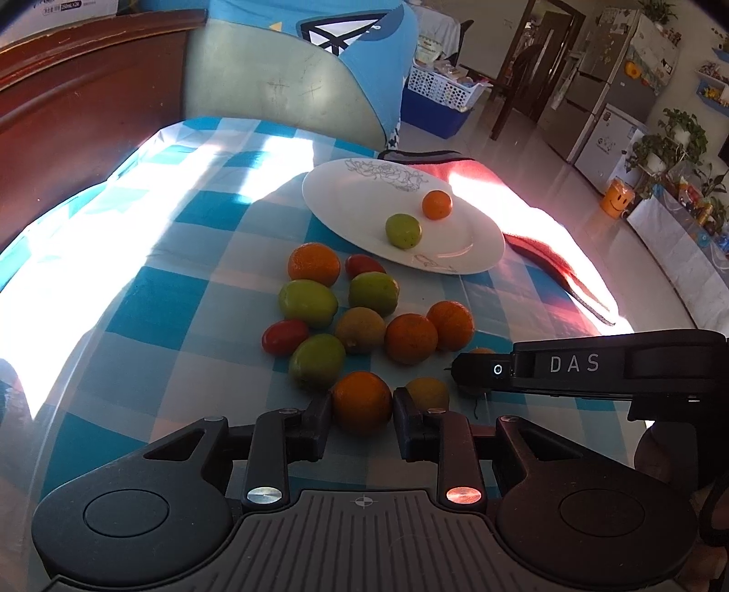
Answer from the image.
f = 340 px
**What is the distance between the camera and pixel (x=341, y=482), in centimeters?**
Roughly 15.2 centimeters

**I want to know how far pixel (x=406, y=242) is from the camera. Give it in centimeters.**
Roughly 26.5 centimeters

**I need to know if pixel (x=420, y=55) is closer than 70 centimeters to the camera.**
No

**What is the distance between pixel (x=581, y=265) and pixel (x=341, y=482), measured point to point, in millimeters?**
Roughly 381 millimeters

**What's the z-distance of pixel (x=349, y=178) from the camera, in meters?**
Roughly 0.338 meters

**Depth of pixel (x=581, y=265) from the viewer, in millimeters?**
Roughly 363 millimeters

